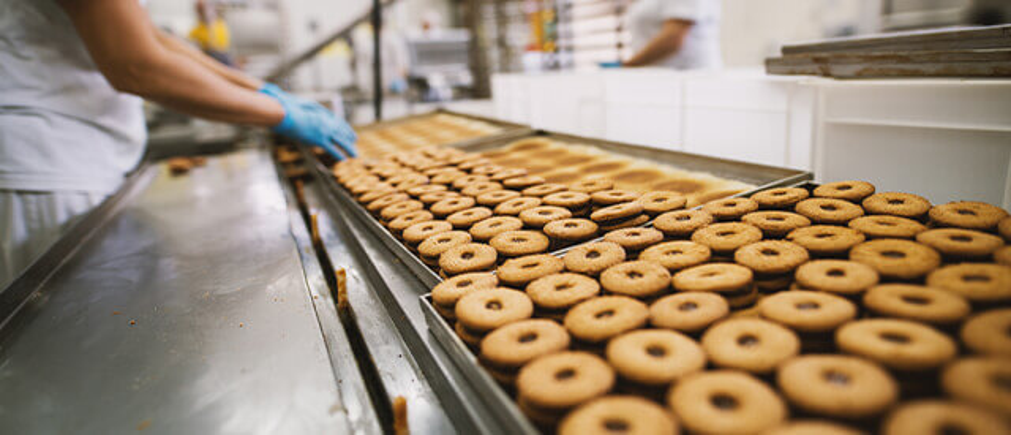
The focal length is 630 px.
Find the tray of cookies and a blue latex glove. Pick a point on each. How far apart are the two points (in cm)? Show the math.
Tray of cookies: pixel (525, 203), depth ≈ 65.3 cm
Blue latex glove: pixel (311, 124), depth ≈ 94.1 cm
Difference across the image ≈ 33.5 cm
Depth difference = 94.1 - 65.3 = 28.8 cm
Total distance = √(difference across the image² + depth difference²) = √(33.5² + 28.8²) = 44.2 cm
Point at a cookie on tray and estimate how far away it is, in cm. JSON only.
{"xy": [838, 386], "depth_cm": 34.1}
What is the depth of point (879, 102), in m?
0.770
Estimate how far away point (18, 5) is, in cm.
73.3
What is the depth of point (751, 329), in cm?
39.2
